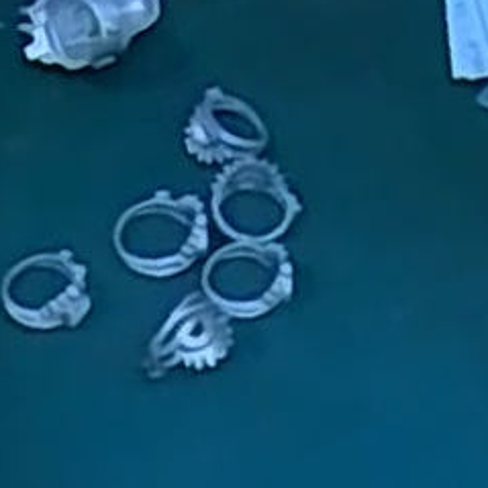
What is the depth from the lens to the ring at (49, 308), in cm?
35.5
